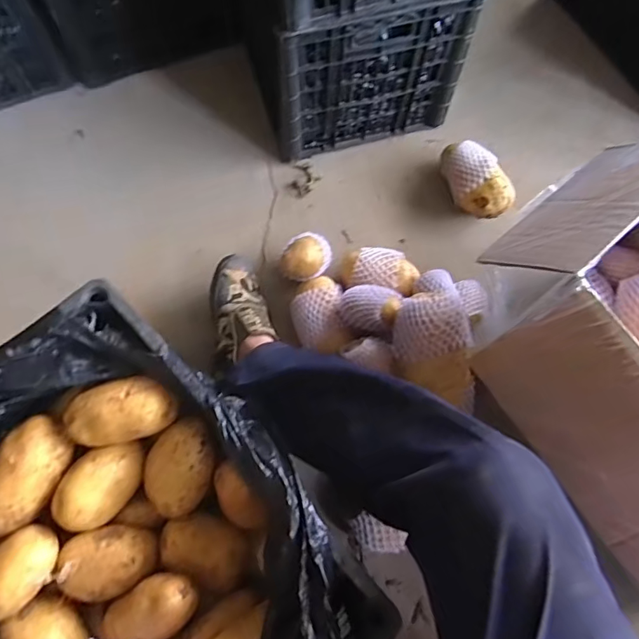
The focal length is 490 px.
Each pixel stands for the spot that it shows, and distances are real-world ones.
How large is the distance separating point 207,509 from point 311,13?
2.158ft

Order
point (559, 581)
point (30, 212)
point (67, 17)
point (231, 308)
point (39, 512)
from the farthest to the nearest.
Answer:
point (30, 212) → point (67, 17) → point (231, 308) → point (39, 512) → point (559, 581)

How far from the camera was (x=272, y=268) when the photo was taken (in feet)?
2.88

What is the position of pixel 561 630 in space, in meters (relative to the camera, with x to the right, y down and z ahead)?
(0.173, 0.222, 0.350)

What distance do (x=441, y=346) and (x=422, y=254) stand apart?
0.26m

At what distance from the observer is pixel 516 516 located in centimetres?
37.8

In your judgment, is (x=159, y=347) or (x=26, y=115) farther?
(x=26, y=115)

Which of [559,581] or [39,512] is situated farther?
[39,512]

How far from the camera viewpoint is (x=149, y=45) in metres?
0.97

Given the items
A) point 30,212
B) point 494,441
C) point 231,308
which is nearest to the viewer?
point 494,441

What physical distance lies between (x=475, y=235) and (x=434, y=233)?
72 millimetres

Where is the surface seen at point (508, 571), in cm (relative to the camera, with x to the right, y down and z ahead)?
(14.2, 18.9, 36.8)

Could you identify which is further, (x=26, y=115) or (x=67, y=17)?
(x=26, y=115)

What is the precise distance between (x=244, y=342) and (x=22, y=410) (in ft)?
0.97

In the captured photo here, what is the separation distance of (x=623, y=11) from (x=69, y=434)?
3.986 feet

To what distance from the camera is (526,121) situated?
0.98 meters

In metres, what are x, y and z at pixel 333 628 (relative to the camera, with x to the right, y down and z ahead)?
(0.013, 0.270, 0.429)

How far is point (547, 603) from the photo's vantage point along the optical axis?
0.36 metres

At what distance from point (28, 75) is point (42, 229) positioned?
29.0 cm

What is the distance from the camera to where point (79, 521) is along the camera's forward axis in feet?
1.67

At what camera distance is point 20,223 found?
943 mm

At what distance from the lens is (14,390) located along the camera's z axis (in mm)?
518

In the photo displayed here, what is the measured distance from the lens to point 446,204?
2.963ft
